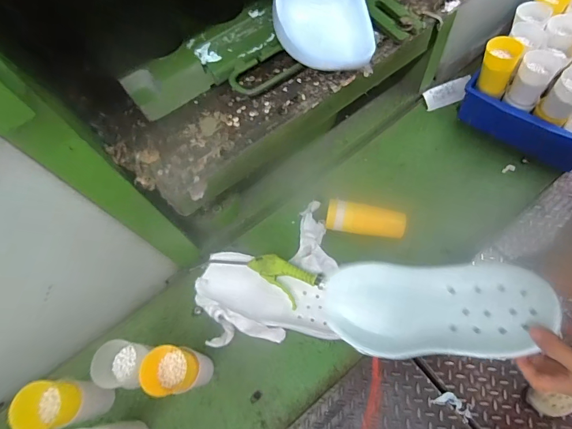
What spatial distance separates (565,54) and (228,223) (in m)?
0.728

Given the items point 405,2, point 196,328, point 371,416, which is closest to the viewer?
point 405,2

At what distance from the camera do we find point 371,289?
0.531m

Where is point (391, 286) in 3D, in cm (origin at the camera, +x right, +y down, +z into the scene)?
(15.3, 10.4, 51.8)

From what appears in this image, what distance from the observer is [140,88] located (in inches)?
18.84

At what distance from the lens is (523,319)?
0.404 m

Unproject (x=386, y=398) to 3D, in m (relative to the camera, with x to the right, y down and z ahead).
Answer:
(0.273, 0.496, 0.971)

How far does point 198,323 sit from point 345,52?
0.547 meters

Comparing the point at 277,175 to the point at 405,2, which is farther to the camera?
the point at 277,175

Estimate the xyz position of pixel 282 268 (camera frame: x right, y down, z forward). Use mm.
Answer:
(-4, 99, 669)

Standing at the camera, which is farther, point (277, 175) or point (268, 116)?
point (277, 175)

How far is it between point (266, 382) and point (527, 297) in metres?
0.447

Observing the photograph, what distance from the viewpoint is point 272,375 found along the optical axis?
0.657 metres

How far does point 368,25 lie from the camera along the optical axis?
1.552 ft

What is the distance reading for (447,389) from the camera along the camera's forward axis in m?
0.966

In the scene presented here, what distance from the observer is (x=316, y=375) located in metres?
0.647

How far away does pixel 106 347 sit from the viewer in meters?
0.562

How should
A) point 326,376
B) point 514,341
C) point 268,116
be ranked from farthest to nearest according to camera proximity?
point 326,376, point 268,116, point 514,341

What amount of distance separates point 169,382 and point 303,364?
0.224 meters

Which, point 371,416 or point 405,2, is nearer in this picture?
point 405,2

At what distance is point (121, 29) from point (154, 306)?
487 mm

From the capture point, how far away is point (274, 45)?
1.632 feet

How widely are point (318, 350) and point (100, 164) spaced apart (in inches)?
18.35
